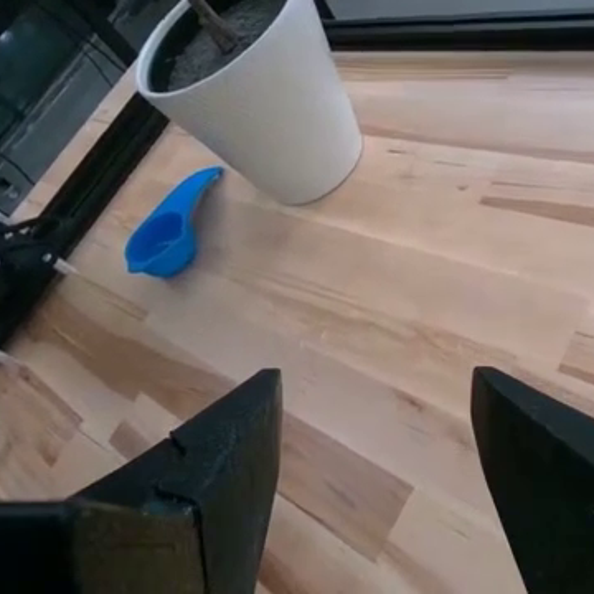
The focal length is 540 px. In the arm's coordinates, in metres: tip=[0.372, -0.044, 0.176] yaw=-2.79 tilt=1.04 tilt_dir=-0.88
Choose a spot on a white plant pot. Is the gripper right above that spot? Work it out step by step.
White plant pot: pixel (268, 114)
Spot straight below the gripper: (553, 538)
Error right in the picture ≈ -0.105 m
Error up in the picture ≈ 0.248 m
Picture right, in the arm's axes = (cos(yaw), sin(yaw)) = (cos(-2.79), sin(-2.79)) = (-0.939, -0.344)
Picture up, in the arm's axes = (-sin(yaw), cos(yaw)) = (0.344, -0.939)
Move = error right × picture right + error up × picture up = -0.105 × (-0.939, -0.344) + 0.248 × (0.344, -0.939) = (0.184, -0.197) m
Target = tip + move = (0.372, -0.044) + (0.184, -0.197) = (0.556, -0.241) m
Distance to move = √(0.184² + (-0.197)²) = 0.270 m
Lined up (within 0.02 m)? 0.270 ≥ 0.02, so no
